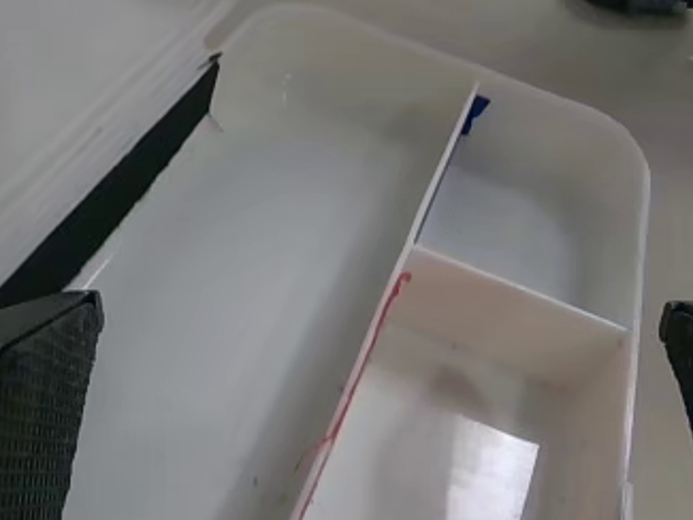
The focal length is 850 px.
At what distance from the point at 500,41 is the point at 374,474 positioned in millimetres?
145

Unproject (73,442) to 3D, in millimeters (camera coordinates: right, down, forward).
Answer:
(-30, 20, 92)

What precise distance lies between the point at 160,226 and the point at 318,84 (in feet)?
0.17

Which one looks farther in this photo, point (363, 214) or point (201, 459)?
point (363, 214)

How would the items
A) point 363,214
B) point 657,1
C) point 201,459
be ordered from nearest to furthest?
1. point 201,459
2. point 363,214
3. point 657,1

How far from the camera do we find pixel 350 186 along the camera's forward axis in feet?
0.54

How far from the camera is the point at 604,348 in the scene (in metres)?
0.14

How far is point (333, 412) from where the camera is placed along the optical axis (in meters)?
0.12

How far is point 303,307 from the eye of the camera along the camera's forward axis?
0.470ft

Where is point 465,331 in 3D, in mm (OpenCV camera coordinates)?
(20, 12, 144)

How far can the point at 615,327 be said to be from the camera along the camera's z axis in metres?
0.14

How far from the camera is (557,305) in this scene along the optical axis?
13.8cm

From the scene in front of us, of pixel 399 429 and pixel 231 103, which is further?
pixel 231 103

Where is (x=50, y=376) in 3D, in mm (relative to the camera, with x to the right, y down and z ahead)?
(-30, 12, 85)

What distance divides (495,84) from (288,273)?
6.1cm

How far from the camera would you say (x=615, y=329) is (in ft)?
0.46

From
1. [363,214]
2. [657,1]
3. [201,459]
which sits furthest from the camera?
[657,1]

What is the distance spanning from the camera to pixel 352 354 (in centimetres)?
13.8

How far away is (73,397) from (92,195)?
56mm

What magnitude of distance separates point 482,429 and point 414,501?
0.02m

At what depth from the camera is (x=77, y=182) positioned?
13.8 centimetres
